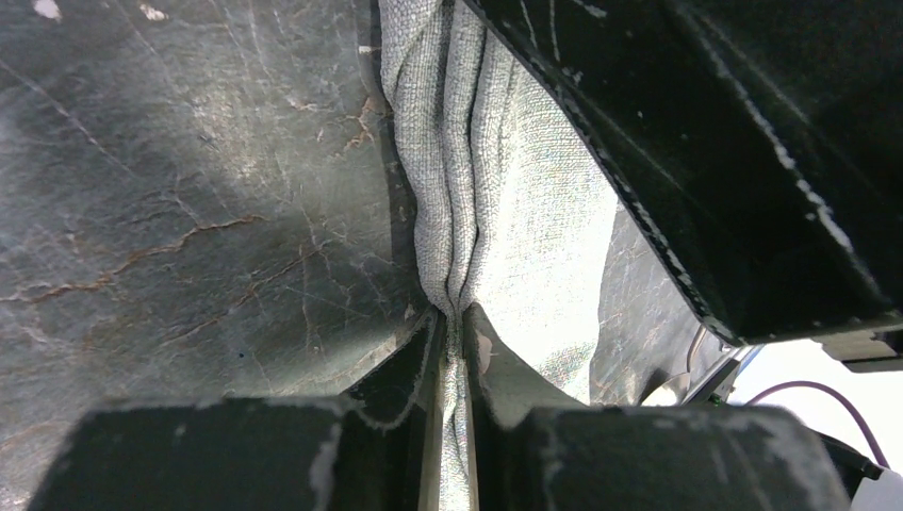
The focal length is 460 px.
Would the cloth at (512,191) remain out ahead of the end effector after it moves 40 mm forward? (Y/N)

N

